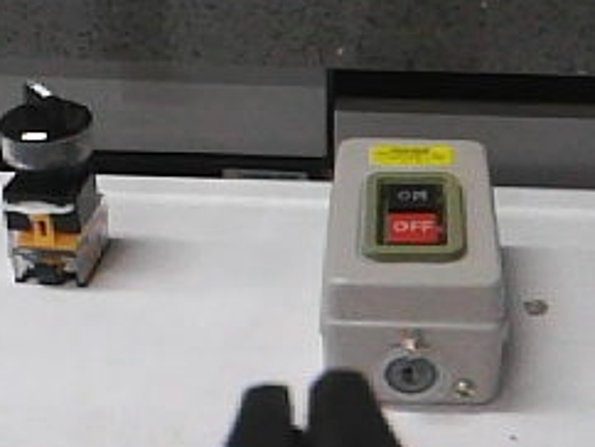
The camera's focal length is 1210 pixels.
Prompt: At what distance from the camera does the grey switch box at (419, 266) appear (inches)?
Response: Looks like 15.1 in.

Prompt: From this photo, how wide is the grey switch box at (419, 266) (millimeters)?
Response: It's about 57 mm across.

